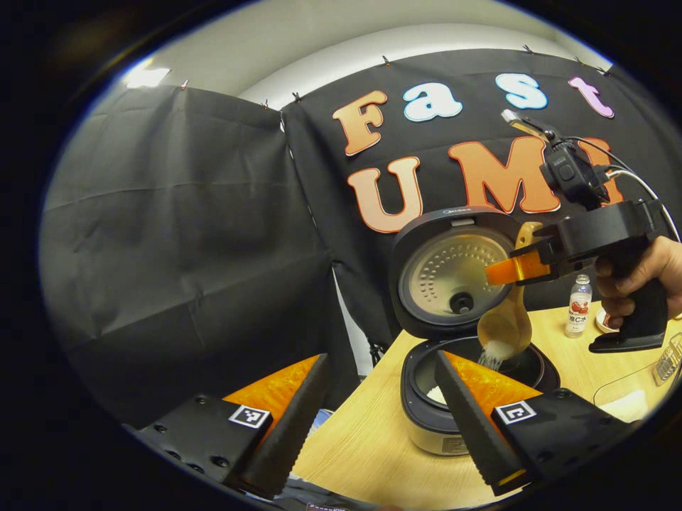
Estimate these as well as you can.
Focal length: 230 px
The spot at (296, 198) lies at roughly 42 inches from the camera.
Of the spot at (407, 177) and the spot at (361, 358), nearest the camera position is the spot at (407, 177).
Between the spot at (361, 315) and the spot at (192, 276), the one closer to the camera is the spot at (192, 276).
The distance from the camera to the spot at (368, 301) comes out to 45 inches.
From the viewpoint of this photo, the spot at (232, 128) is 33 inches away.
